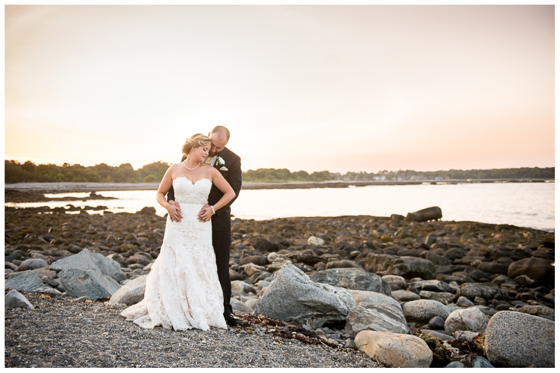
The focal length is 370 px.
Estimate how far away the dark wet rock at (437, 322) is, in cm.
719.9
